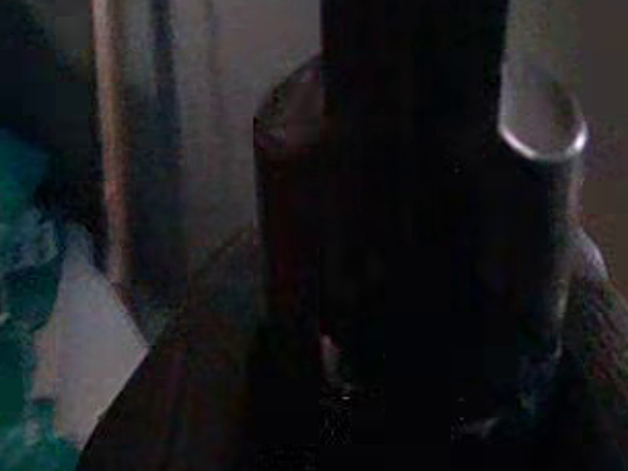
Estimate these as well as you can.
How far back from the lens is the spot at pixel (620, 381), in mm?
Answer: Approximately 63 mm.
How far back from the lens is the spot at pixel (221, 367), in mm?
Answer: Approximately 67 mm.
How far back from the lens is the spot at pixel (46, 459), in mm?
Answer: Approximately 555 mm.
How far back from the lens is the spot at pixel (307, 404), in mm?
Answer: Approximately 65 mm.
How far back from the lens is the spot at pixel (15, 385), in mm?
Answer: Approximately 581 mm.
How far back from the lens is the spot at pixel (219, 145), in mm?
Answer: Approximately 643 mm.
